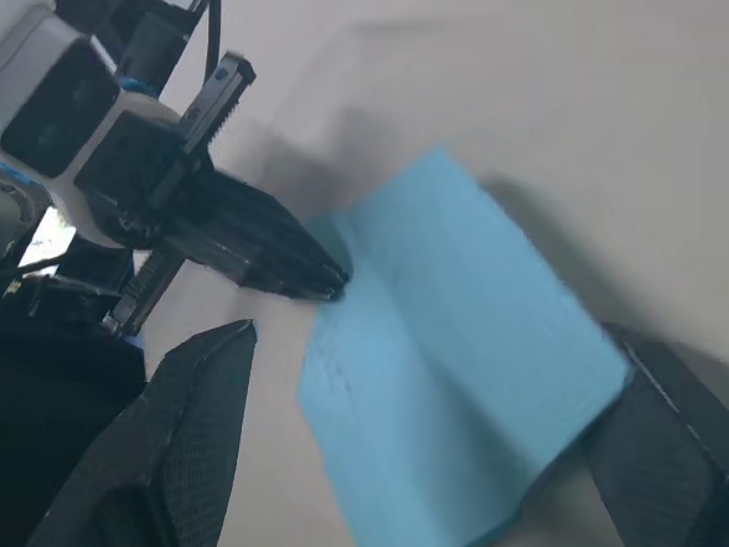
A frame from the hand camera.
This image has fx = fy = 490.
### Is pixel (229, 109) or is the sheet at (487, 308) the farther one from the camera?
It would be pixel (229, 109).

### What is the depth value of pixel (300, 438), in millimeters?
Looks like 159 millimeters.

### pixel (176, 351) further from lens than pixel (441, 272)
no

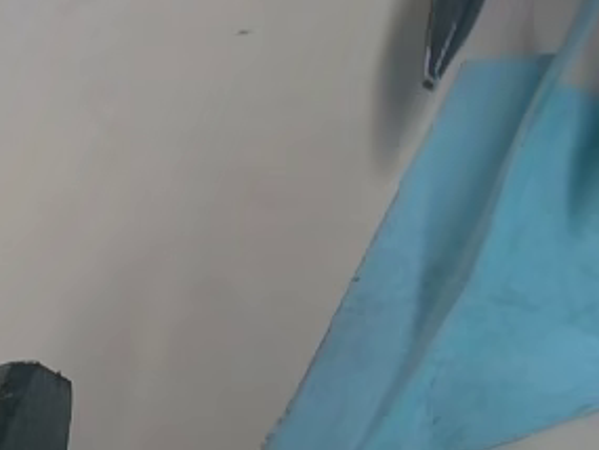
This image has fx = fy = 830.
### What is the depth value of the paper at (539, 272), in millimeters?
Looks like 196 millimeters.

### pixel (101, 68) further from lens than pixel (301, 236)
yes

